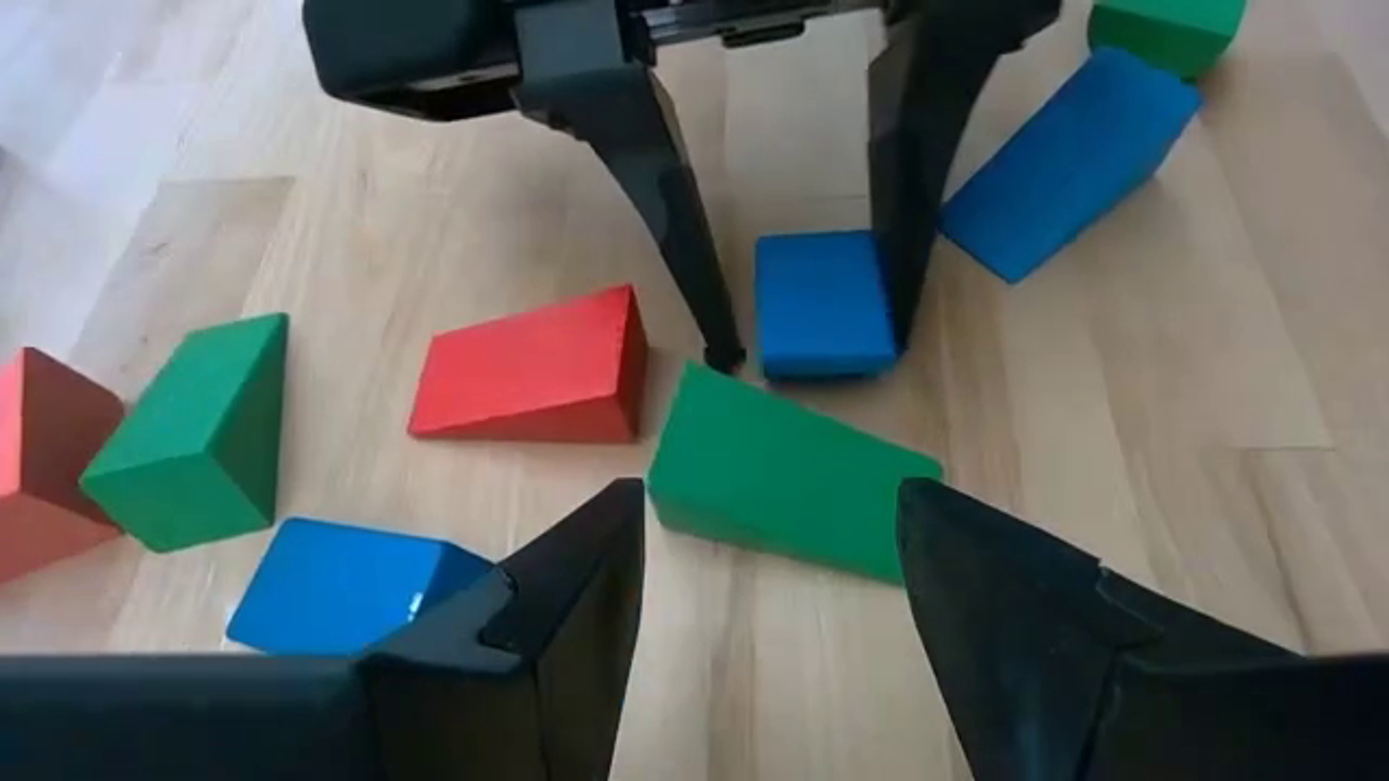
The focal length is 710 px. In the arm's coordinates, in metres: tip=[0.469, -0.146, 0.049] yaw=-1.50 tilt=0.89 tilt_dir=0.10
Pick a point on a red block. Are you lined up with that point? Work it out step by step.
Red block: at (532, 376)
Where the gripper would land if it went straight down: (756, 604)
Offset right in the image ≈ -0.050 m
Offset up in the image ≈ 0.048 m
Image right, in the arm's axes = (cos(yaw), sin(yaw)) = (cos(-1.50), sin(-1.50)) = (0.071, -0.997)
Image up, in the arm's axes = (-sin(yaw), cos(yaw)) = (0.997, 0.071)
Move = offset right · image right + offset up · image up = -0.050 · (0.071, -0.997) + 0.048 · (0.997, 0.071) = (0.044, 0.053) m
Goal = tip + move = (0.469, -0.146) + (0.044, 0.053) = (0.513, -0.093) m
Length of the move = √(0.044² + 0.053²) = 0.069 m
Lined up (within 0.02 m)? 0.069 ≥ 0.02, so no
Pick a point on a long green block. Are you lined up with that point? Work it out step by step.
Long green block: at (773, 480)
Where the gripper would land if it went straight down: (756, 604)
Offset right in the image ≈ 0.004 m
Offset up in the image ≈ 0.022 m
Image right, in the arm's axes = (cos(yaw), sin(yaw)) = (cos(-1.50), sin(-1.50)) = (0.071, -0.997)
Image up, in the arm's axes = (-sin(yaw), cos(yaw)) = (0.997, 0.071)
Move = offset right · image right + offset up · image up = 0.004 · (0.071, -0.997) + 0.022 · (0.997, 0.071) = (0.022, -0.002) m
Goal = tip + move = (0.469, -0.146) + (0.022, -0.002) = (0.491, -0.148) m
Length of the move = √(0.022² + (-0.002)²) = 0.022 m
Lined up (within 0.02 m)? 0.022 ≥ 0.02, so no
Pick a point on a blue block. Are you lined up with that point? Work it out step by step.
Blue block: at (1088, 150)
Where the gripper would land if it went straight down: (756, 604)
Offset right in the image ≈ 0.091 m
Offset up in the image ≈ 0.110 m
Image right, in the arm's axes = (cos(yaw), sin(yaw)) = (cos(-1.50), sin(-1.50)) = (0.071, -0.997)
Image up, in the arm's axes = (-sin(yaw), cos(yaw)) = (0.997, 0.071)
Move = offset right · image right + offset up · image up = 0.091 · (0.071, -0.997) + 0.110 · (0.997, 0.071) = (0.116, -0.083) m
Goal = tip + move = (0.469, -0.146) + (0.116, -0.083) = (0.585, -0.229) m
Length of the move = √(0.116² + (-0.083)²) = 0.143 m
Lined up (within 0.02 m)? 0.143 ≥ 0.02, so no
